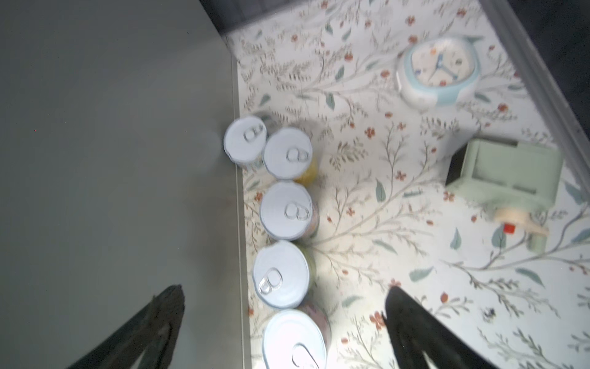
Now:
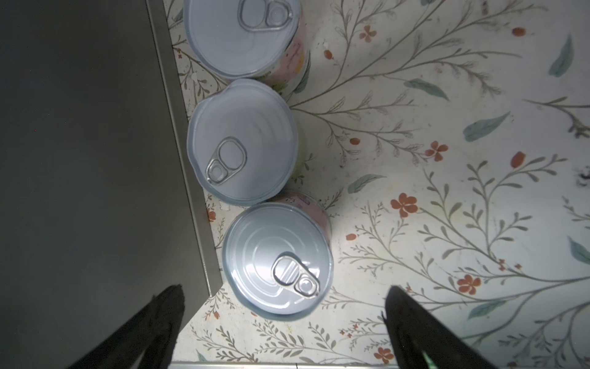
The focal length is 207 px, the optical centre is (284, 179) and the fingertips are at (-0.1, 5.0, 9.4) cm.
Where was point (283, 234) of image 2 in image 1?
[298, 330]
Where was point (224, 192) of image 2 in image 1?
[267, 299]
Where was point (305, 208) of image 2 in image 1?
[313, 315]
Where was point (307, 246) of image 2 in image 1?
[312, 342]
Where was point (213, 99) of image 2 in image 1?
[268, 247]
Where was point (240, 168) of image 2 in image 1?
[277, 286]
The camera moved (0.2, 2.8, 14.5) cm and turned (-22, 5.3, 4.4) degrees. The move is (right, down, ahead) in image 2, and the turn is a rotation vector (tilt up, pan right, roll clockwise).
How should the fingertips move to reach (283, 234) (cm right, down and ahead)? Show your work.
In image 1: (298, 330)
Lens distortion: small
With the camera's turn undone = (298, 330) rotated by (22, -5.3, -4.4) degrees = (285, 230)
Shift in y = 230 - 234 = -4 px, too small to triangulate
Depth ≈ 13.1 cm
Right of the camera ≈ -0.1 cm
Down from the camera ≈ 3.2 cm
Offset = (right, down, depth) - fingertips = (-0.1, 3.2, 13.1) - (-0.1, 5.0, 9.4) = (0.0, -1.8, 3.7) cm
Between the fingers? no
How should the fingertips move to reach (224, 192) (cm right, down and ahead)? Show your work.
In image 1: (267, 299)
Lens distortion: small
With the camera's turn undone = (267, 299) rotated by (22, -5.3, -4.4) degrees = (256, 211)
Shift in x = 256 - 224 = 32 px
Pixels from centre = 256 - 284 = -28 px
Depth = (focal length * move right - pixels from centre * move ahead) / shift = (207 * 0.2 - (-28) * 14.5) / 32 = (41.4 - (-406)) / 32 = 447.4 / 32 = 14.0 cm
Right of the camera = (x - centre x) * depth / focal length = (224 - 284) * 14.0 / 207 = -4.1 cm
Down from the camera = (y - centre y) * depth / focal length = (192 - 179) * 14.0 / 207 = 0.9 cm
Offset = (right, down, depth) - fingertips = (-4.1, 0.9, 14.0) - (-0.1, 5.0, 9.4) = (-4.0, -4.1, 4.6) cm
Between the fingers? no
